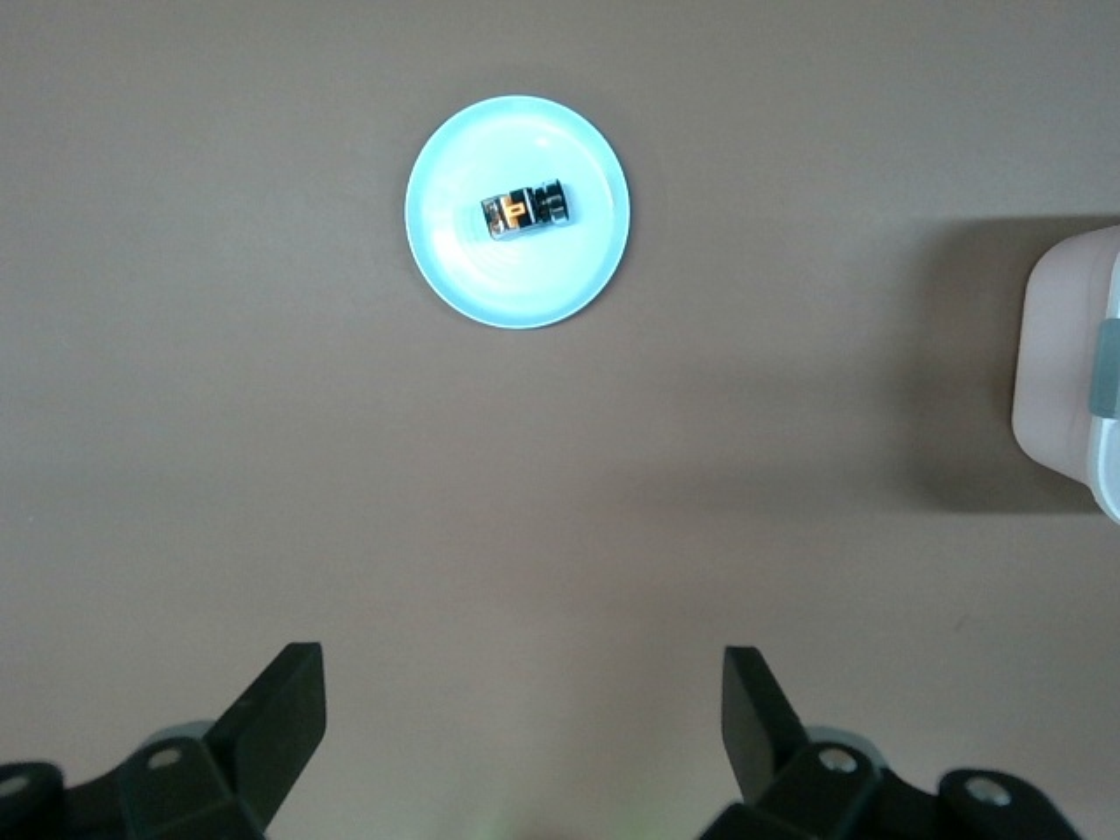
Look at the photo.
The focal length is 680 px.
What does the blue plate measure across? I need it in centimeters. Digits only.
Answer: 18.5
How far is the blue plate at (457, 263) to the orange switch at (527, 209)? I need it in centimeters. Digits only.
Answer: 8.0
